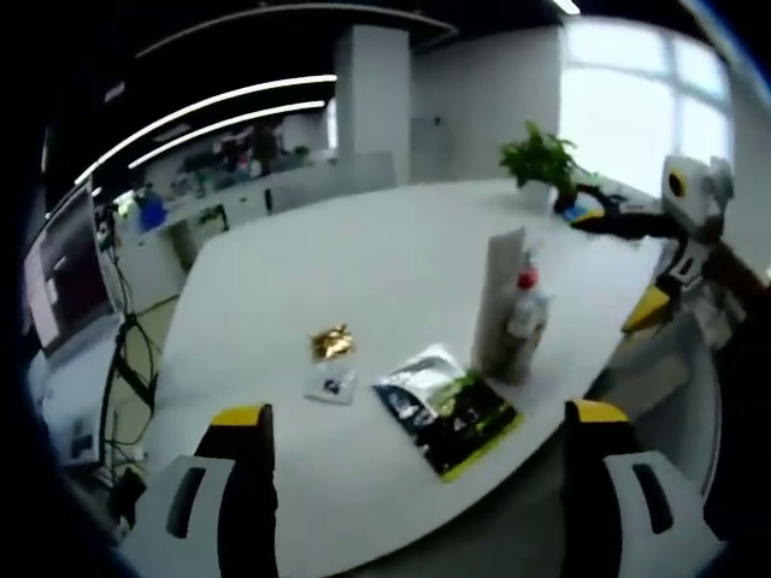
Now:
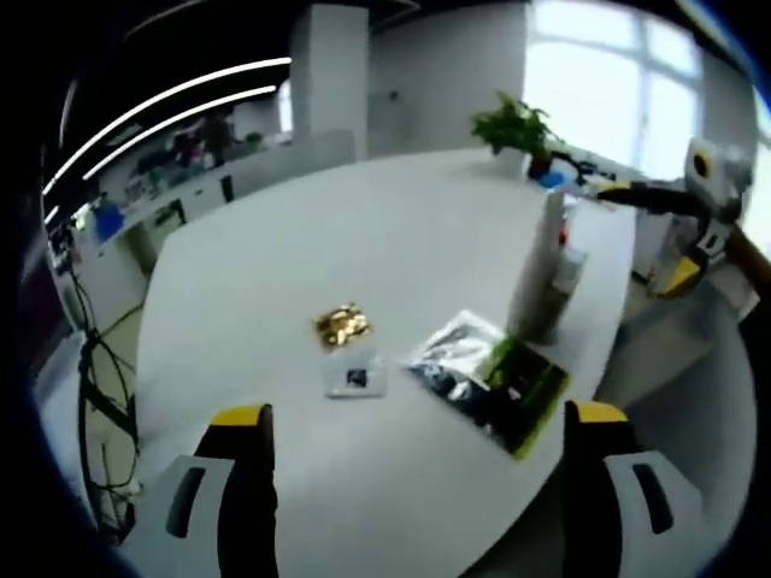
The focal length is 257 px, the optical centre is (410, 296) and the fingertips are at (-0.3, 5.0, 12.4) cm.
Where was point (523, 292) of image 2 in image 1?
[481, 332]
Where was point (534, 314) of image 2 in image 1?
[494, 354]
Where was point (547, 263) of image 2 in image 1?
[501, 306]
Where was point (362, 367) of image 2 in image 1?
[338, 379]
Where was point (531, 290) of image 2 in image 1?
[488, 332]
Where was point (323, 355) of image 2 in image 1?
[311, 365]
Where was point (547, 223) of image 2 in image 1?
[493, 267]
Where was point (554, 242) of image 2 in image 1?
[509, 286]
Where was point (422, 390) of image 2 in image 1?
[380, 406]
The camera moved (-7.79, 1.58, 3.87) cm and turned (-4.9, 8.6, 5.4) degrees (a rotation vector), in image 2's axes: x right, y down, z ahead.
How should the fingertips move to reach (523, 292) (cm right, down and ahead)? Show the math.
Match in image 1: (481, 332)
Lens distortion: too large to triangulate
Estimated depth ≈ 24.6 cm
Right of the camera ≈ 11.5 cm
Down from the camera ≈ -0.5 cm
From the fingertips = (right, down, depth) − fingertips = (11.5, -0.5, 24.6) − (-0.3, 5.0, 12.4) = (11.8, -5.5, 12.2) cm
Between the fingers? no
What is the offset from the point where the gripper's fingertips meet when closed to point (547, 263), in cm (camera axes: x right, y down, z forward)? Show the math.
Match in image 1: (501, 306)
Lens distortion: too large to triangulate
Estimated depth ≈ 21.4 cm
Right of the camera ≈ 12.7 cm
Down from the camera ≈ -3.1 cm
From the fingertips = (right, down, depth) − fingertips = (12.7, -3.1, 21.4) − (-0.3, 5.0, 12.4) = (13.0, -8.1, 9.0) cm
Between the fingers? no
